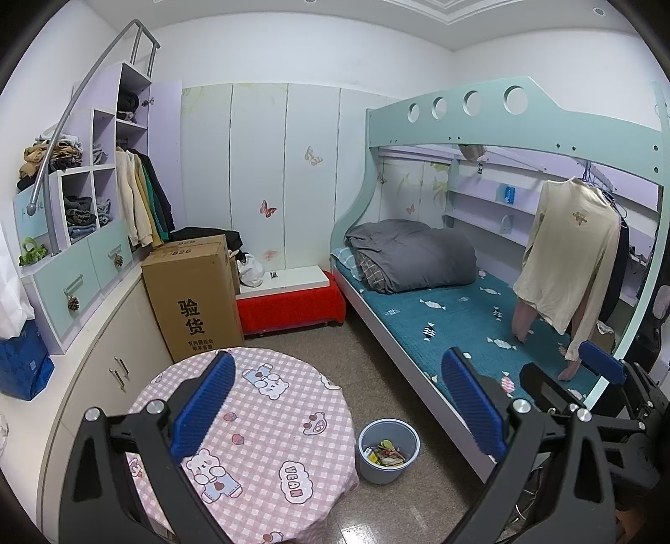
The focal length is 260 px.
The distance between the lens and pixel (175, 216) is 151 cm.
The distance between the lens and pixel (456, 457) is 95 cm.
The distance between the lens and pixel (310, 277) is 190 cm.
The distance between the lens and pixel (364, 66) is 153 cm.
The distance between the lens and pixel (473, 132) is 85 cm.
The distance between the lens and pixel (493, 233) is 173 cm.
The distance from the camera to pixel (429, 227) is 213 cm.
